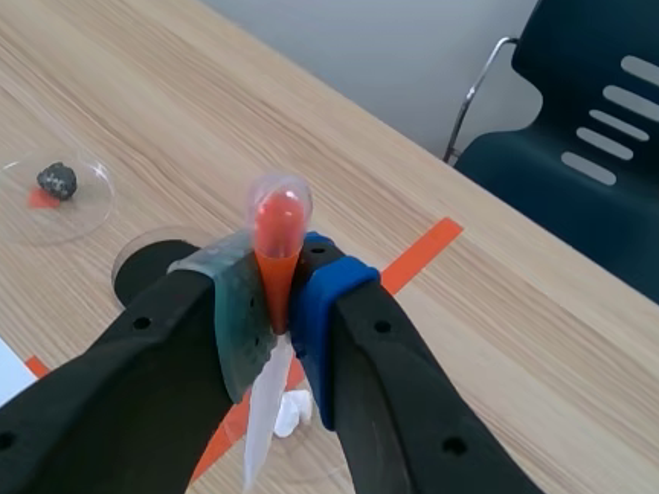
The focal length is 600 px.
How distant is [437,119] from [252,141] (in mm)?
754

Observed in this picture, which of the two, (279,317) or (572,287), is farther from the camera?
(572,287)

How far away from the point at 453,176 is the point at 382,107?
687mm

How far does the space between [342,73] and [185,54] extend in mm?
601

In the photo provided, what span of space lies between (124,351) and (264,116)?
19.40 inches

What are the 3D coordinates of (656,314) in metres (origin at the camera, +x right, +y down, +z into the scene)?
(0.270, 0.056, 0.485)

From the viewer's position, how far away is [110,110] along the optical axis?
0.516 metres

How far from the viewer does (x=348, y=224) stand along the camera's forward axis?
19.01 inches

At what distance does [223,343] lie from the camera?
101mm

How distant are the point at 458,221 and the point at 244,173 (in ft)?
0.608

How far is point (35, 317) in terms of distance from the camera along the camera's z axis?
1.226ft

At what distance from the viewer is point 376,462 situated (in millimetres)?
77

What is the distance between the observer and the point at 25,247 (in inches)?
16.02

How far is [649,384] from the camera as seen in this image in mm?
438

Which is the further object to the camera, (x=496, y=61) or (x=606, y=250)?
(x=496, y=61)

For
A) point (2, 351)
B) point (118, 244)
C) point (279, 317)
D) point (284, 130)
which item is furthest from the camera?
point (284, 130)

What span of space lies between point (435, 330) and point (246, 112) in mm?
268

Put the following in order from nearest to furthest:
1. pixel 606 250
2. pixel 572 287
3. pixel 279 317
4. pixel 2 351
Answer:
pixel 279 317 < pixel 2 351 < pixel 572 287 < pixel 606 250

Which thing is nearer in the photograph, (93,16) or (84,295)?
(84,295)

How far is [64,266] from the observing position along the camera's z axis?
403 mm

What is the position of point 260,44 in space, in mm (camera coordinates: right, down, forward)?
(-73, -213, 627)

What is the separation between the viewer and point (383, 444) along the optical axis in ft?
0.239

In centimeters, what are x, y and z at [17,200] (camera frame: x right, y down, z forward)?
(-22.6, -3.4, 43.2)
